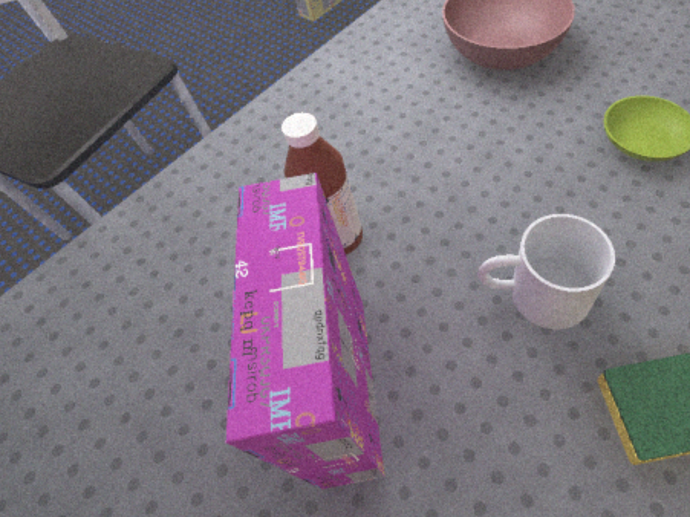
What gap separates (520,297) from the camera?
0.45 m

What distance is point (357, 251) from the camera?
21.37 inches

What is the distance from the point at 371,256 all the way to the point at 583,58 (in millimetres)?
446

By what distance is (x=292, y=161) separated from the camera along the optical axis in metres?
0.43

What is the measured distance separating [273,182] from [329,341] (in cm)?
12.4

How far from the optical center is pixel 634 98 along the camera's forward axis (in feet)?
1.80

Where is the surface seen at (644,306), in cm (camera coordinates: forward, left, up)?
(44.5, -30.0, -4.9)

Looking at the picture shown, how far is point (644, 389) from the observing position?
385mm

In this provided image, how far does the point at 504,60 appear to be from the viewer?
59.5 centimetres

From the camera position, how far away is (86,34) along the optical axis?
223.6 centimetres

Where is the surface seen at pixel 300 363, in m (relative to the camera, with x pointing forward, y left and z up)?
(0.260, 0.022, -0.055)

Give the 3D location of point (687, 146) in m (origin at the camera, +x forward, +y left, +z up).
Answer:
(0.506, -0.407, 0.132)

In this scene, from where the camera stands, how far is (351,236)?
521mm

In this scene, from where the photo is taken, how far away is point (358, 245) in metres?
0.55
